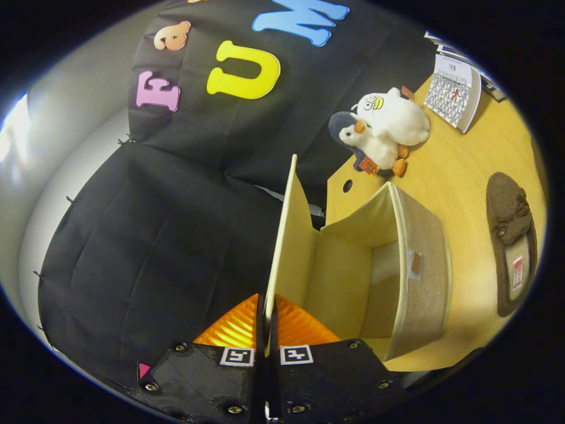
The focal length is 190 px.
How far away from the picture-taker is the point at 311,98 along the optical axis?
64.1cm

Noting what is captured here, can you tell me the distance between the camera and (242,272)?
0.853 meters

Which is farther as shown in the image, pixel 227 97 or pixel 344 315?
pixel 227 97

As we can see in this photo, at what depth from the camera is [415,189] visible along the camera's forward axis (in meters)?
0.387

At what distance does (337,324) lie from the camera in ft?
0.913

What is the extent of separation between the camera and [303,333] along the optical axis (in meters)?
0.084

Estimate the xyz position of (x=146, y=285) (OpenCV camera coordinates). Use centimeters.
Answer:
(-59.4, 37.2, 63.9)

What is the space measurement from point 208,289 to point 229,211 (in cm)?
46.2

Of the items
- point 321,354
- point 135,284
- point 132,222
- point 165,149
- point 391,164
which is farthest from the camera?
point 165,149

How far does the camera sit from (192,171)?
3.304 ft

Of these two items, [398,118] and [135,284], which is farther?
[135,284]

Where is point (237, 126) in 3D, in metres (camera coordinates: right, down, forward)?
(-0.206, -0.474, 0.825)

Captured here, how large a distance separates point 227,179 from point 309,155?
1.602ft

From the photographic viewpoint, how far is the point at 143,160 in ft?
3.015

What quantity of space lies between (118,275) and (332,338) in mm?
961

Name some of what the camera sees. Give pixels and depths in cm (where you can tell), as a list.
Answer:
- shoe (511,242)
- table (466,171)
- storage box (414,277): 16.0 cm
- plush toys (384,132): 39.2 cm

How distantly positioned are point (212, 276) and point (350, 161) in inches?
32.90

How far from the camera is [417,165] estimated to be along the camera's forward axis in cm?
38.9
